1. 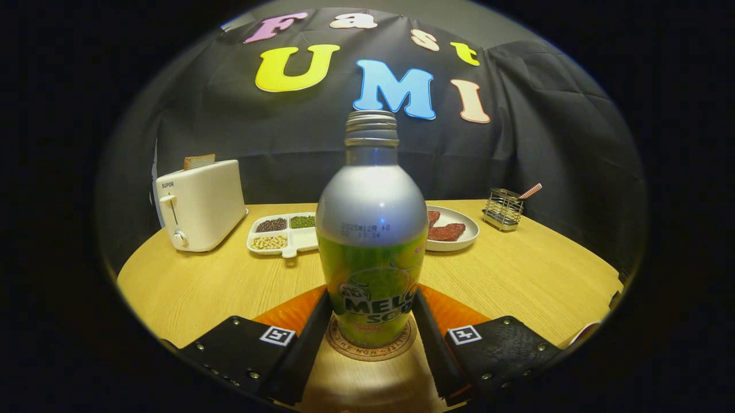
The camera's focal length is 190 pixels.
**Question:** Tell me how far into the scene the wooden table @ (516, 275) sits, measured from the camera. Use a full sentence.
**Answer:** Along the camera's viewing axis, the wooden table @ (516, 275) is 8.5 inches out.

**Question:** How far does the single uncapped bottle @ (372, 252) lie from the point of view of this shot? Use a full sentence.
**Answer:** From the viewpoint of this photo, the single uncapped bottle @ (372, 252) is 3.2 inches away.

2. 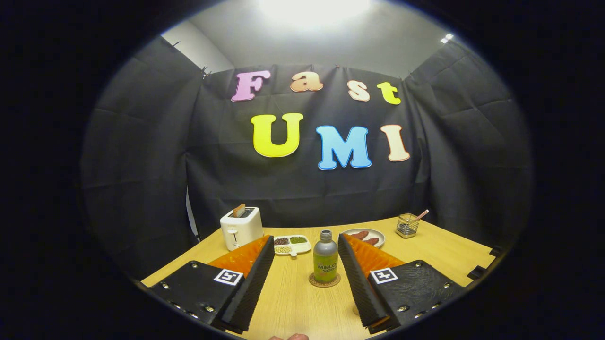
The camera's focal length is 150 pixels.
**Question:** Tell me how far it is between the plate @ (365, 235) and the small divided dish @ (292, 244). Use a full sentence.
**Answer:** The distance of the plate @ (365, 235) from the small divided dish @ (292, 244) is about 11.9 inches.

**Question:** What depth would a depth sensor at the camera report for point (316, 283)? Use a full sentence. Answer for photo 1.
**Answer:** The distance from the camera to point (316, 283) is 8.3 inches.

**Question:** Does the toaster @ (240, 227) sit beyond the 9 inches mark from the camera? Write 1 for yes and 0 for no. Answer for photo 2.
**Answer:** 1

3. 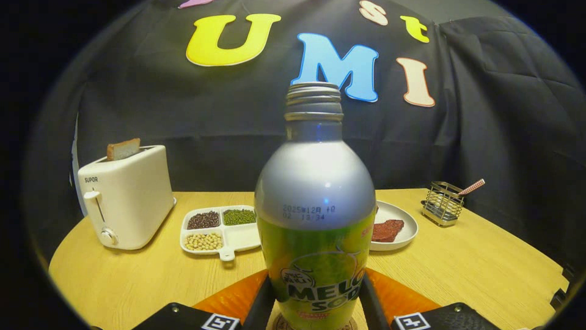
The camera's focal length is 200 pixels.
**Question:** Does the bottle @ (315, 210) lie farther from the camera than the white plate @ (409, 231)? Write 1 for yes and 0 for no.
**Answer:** 0

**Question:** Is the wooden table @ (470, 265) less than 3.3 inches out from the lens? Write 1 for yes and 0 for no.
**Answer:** 0

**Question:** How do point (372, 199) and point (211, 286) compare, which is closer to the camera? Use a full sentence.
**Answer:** From the camera's viewpoint, the closer of point (372, 199) and point (211, 286) is point (372, 199).

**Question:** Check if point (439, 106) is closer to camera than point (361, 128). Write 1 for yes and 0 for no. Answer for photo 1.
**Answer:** 0

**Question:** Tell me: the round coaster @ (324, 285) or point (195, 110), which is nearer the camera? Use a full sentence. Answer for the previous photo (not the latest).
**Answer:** Weighing the round coaster @ (324, 285) against point (195, 110) for camera distance, the nearer is the round coaster @ (324, 285).

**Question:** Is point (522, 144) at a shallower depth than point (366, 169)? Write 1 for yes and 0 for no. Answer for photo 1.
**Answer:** 0

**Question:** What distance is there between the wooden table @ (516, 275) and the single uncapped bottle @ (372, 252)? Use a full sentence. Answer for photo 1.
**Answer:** The straight-line distance between the wooden table @ (516, 275) and the single uncapped bottle @ (372, 252) is 11.0 inches.

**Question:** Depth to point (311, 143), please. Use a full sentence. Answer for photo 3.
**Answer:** From where the picture was taken, point (311, 143) is about 3.5 inches away.

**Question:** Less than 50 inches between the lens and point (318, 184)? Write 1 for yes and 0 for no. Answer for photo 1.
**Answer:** 1

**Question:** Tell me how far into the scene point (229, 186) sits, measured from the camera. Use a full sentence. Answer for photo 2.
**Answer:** Point (229, 186) lies at roughly 31.9 inches from the camera.

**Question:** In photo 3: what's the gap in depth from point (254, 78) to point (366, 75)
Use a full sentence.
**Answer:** Subtracting the depth of point (254, 78) from that of point (366, 75) gives 3.6 inches.

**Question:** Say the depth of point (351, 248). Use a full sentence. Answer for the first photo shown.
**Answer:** From where the picture was taken, point (351, 248) is about 3.2 inches away.

